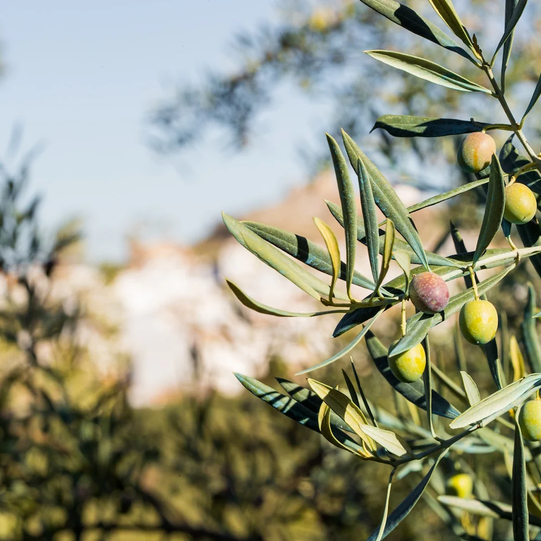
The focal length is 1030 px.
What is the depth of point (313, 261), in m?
0.42
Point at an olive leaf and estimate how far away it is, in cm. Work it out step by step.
Location: (345, 204)
Edge pixels: (332, 138), (350, 296)
Size in the image = sqrt((350 - 332)^2 + (296 - 138)^2) = 159 px
True size: about 6.0 cm
Distance = focal length * true size / size in the image = 1030 * 6.0 / 159 = 38.9 cm
